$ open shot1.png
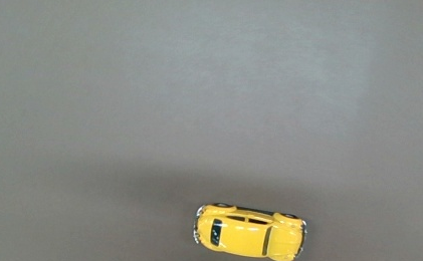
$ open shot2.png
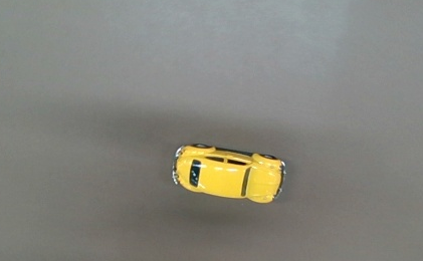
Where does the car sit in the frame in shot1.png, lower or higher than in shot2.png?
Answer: lower
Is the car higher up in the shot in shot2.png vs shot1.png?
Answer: yes
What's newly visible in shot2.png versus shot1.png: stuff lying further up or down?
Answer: down
